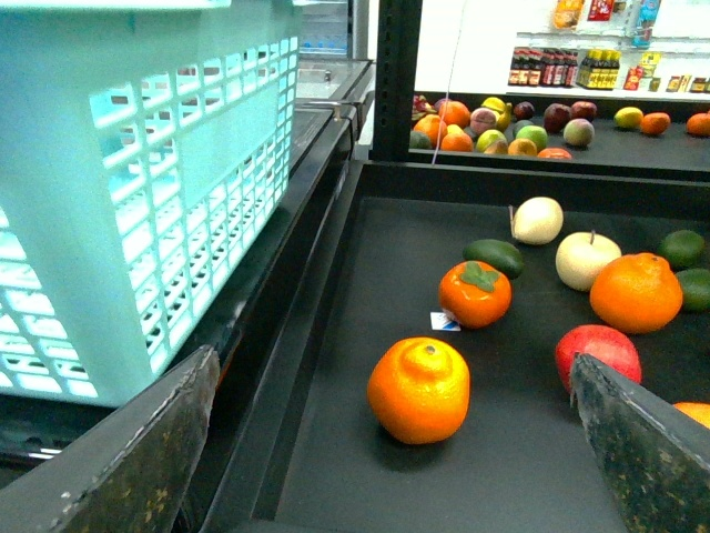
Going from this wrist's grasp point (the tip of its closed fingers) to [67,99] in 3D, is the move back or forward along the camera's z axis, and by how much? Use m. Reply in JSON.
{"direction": "forward", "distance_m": 0.039}

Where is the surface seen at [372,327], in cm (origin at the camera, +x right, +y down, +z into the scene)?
(2.4, 7.5, 59.5)

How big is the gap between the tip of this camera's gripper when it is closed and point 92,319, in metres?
0.15

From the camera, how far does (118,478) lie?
0.213ft

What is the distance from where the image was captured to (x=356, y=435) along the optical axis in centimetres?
44.0

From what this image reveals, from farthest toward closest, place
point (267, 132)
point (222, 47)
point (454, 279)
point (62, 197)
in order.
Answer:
1. point (454, 279)
2. point (267, 132)
3. point (222, 47)
4. point (62, 197)

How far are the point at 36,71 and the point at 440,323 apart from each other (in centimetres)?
53.6

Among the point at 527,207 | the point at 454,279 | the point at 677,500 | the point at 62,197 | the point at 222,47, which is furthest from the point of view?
the point at 527,207

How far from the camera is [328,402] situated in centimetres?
47.4

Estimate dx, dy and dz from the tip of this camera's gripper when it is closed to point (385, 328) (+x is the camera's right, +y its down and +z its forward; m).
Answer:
(0.033, 0.055, 0.492)

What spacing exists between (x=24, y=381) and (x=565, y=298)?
2.130 feet

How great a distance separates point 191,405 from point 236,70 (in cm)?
26.2

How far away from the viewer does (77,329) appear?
18.9 centimetres

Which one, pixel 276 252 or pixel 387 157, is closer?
pixel 276 252

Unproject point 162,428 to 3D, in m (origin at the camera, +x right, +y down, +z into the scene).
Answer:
(-0.033, 0.027, 0.076)

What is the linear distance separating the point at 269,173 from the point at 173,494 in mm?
353

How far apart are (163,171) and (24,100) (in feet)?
0.28

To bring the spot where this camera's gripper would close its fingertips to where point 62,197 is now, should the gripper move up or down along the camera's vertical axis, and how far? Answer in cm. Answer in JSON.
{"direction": "up", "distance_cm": 4.8}

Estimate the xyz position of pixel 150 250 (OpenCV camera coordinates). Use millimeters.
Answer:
(-101, -10, 218)

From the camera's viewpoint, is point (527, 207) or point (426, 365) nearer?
point (426, 365)

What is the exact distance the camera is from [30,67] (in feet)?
0.42

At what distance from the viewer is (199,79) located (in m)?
0.24

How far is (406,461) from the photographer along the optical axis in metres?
0.42

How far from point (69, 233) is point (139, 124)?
0.182 feet

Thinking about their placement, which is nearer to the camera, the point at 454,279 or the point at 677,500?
the point at 677,500

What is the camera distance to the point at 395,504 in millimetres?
385

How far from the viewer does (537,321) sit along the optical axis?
61.0 cm
